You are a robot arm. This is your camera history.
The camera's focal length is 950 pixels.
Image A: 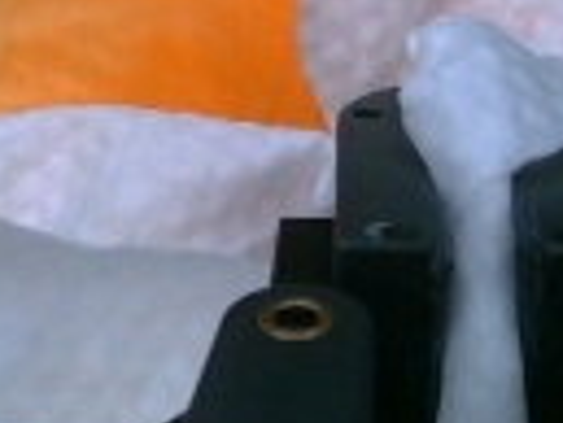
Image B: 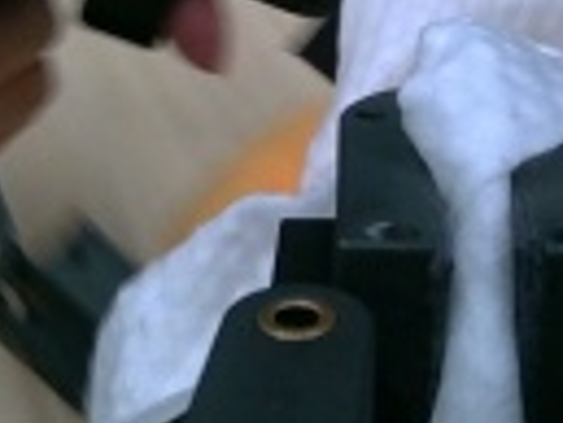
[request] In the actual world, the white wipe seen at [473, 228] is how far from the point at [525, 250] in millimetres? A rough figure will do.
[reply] about 7 millimeters
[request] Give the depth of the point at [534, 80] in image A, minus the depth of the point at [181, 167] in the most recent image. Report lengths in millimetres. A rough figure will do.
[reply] -185 millimeters
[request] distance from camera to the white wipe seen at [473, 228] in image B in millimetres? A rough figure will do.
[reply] about 84 millimeters
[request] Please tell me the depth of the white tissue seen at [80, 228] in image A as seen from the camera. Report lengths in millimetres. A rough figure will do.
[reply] about 100 millimeters
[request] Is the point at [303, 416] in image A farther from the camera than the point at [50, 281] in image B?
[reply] no
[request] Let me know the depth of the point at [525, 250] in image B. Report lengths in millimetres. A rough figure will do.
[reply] about 78 millimeters
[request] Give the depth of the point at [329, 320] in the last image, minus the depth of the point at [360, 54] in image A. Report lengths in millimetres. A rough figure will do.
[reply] -46 millimeters
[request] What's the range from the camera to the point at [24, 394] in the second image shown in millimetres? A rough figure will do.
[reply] about 230 millimeters
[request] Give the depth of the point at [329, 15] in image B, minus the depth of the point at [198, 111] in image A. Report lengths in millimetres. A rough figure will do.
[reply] 57 millimeters
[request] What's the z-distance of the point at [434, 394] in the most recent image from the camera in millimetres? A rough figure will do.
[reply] about 80 millimeters
